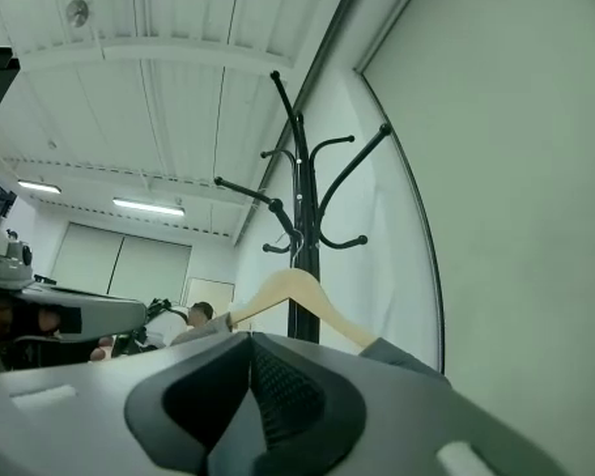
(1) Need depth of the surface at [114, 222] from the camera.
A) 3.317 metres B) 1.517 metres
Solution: A) 3.317 metres
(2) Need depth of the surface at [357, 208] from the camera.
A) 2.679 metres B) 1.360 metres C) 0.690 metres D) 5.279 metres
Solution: C) 0.690 metres
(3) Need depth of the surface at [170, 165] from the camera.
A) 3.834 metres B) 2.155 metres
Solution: B) 2.155 metres
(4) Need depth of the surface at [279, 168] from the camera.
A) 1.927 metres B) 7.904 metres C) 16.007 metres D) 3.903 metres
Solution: A) 1.927 metres
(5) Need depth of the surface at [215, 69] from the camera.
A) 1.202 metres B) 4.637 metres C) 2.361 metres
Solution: A) 1.202 metres
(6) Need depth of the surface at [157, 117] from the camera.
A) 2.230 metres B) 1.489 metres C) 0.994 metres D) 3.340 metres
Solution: B) 1.489 metres
